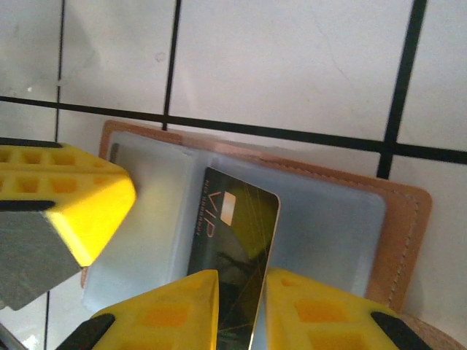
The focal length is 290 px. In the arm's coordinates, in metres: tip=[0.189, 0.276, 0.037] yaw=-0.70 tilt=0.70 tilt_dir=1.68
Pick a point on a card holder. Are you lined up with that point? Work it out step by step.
Card holder: at (350, 219)
Where the gripper would land if lowered vertically: (249, 278)
Error right in the picture ≈ 0.032 m
Error up in the picture ≈ 0.020 m
Picture right, in the arm's axes = (cos(yaw), sin(yaw)) = (cos(-0.70), sin(-0.70)) = (0.765, -0.644)
Picture up, in the arm's axes = (-sin(yaw), cos(yaw)) = (0.644, 0.765)
Move = error right × picture right + error up × picture up = 0.032 × (0.765, -0.644) + 0.020 × (0.644, 0.765) = (0.037, -0.005) m
Goal = tip + move = (0.189, 0.276) + (0.037, -0.005) = (0.226, 0.271) m
Distance to move = √(0.037² + (-0.005)²) = 0.037 m
Lined up (within 0.02 m)? 0.037 ≥ 0.02, so no
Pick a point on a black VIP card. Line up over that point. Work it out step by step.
Black VIP card: at (232, 233)
Where the gripper would land if lowered vertically: (249, 278)
Error right in the picture ≈ -0.009 m
Error up in the picture ≈ 0.014 m
Picture right, in the arm's axes = (cos(yaw), sin(yaw)) = (cos(-0.70), sin(-0.70)) = (0.765, -0.644)
Picture up, in the arm's axes = (-sin(yaw), cos(yaw)) = (0.644, 0.765)
Move = error right × picture right + error up × picture up = -0.009 × (0.765, -0.644) + 0.014 × (0.644, 0.765) = (0.002, 0.017) m
Goal = tip + move = (0.189, 0.276) + (0.002, 0.017) = (0.191, 0.293) m
Distance to move = √(0.002² + 0.017²) = 0.017 m
Already lined up (within 0.02 m)? 0.017 < 0.02, so yes
